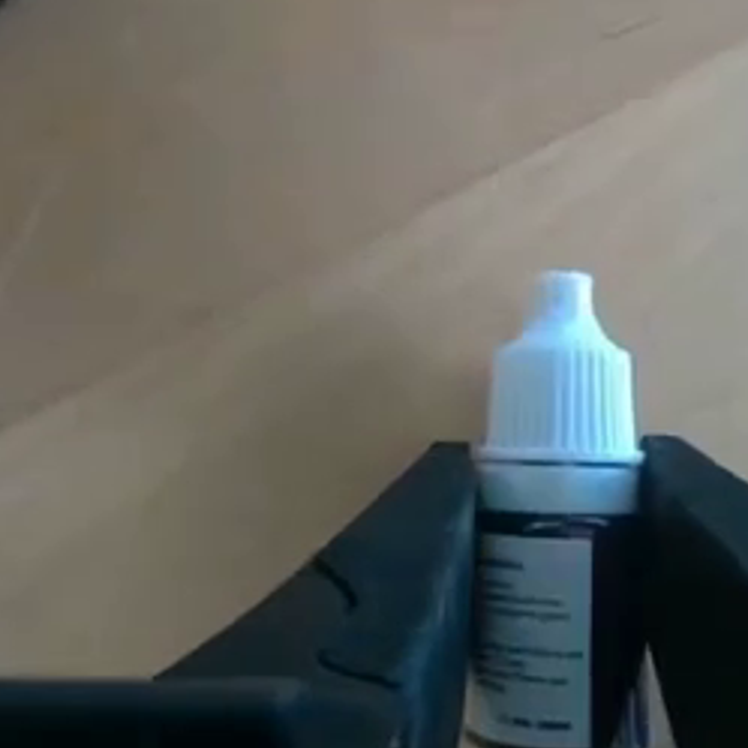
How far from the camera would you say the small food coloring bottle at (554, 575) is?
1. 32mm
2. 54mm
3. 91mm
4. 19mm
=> 3
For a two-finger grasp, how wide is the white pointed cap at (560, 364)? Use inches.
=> 0.6in
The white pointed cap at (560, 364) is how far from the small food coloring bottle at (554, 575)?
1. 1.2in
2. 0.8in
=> 2
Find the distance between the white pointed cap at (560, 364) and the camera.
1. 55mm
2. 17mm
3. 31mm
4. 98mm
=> 4
